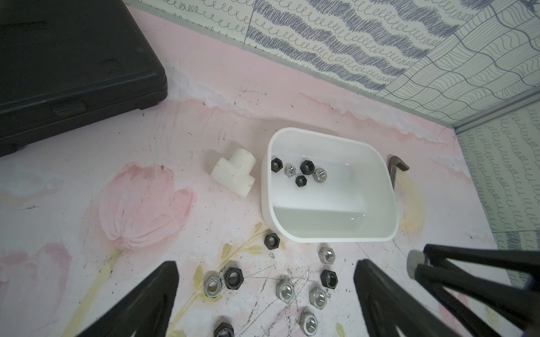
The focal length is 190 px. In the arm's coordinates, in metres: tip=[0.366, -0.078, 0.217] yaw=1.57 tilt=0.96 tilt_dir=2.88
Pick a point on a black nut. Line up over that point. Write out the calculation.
Black nut: pixel (233, 282)
Where the gripper would land: (218, 265)
Error right in the image ≈ 0.021 m
Error up in the image ≈ -0.020 m
Image right, in the arm's axes = (cos(yaw), sin(yaw)) = (cos(1.57), sin(1.57)) = (0.001, 1.000)
Image up, in the arm's axes = (-sin(yaw), cos(yaw)) = (-1.000, 0.001)
Move = error right × image right + error up × image up = 0.021 × (0.001, 1.000) + (-0.020) × (-1.000, 0.001) = (0.020, 0.021) m
New position = tip + move = (0.366, -0.078) + (0.020, 0.021) = (0.386, -0.057) m
Length of the move = √(0.020² + 0.021²) = 0.029 m
Lined up before the move (within 0.02 m)? 0.029 ≥ 0.02, so no
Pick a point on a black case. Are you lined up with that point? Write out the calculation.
Black case: pixel (81, 69)
Where the gripper would land: (218, 265)
Error right in the image ≈ -0.193 m
Error up in the image ≈ 0.204 m
Image right, in the arm's axes = (cos(yaw), sin(yaw)) = (cos(1.57), sin(1.57)) = (0.001, 1.000)
Image up, in the arm's axes = (-sin(yaw), cos(yaw)) = (-1.000, 0.001)
Move = error right × image right + error up × image up = -0.193 × (0.001, 1.000) + 0.204 × (-1.000, 0.001) = (-0.204, -0.193) m
New position = tip + move = (0.366, -0.078) + (-0.204, -0.193) = (0.162, -0.271) m
Length of the move = √((-0.204)² + (-0.193)²) = 0.281 m
Lined up (within 0.02 m)? 0.281 ≥ 0.02, so no
